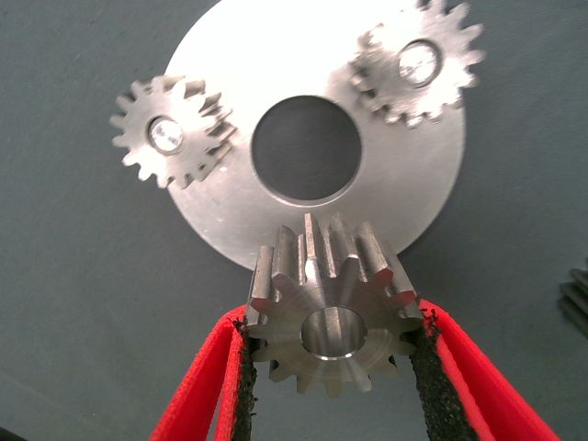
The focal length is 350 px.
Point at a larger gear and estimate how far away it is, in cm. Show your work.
Pixel: (347, 282)
Endpoints: (250, 294), (421, 317)
Size in pixels = √((421 − 250)² + (317 − 294)²) = 173 px
True size ≈ 3.9 cm
Distance = focal length × true size ÷ size in pixels = 350 × 3.9 ÷ 173 = 7.9 cm
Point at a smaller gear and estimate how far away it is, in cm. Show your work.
Pixel: (176, 129)
Endpoints: (139, 164), (204, 86)
Size in pixels = √((204 − 139)² + (164 − 86)²) = 102 px
True size ≈ 4.0 cm
Distance = focal length × true size ÷ size in pixels = 350 × 4.0 ÷ 102 = 13.7 cm
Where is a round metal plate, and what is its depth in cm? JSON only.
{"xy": [262, 52], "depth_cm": 14.1}
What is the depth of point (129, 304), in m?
0.208
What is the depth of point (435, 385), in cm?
7.4
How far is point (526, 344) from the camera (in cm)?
20.8
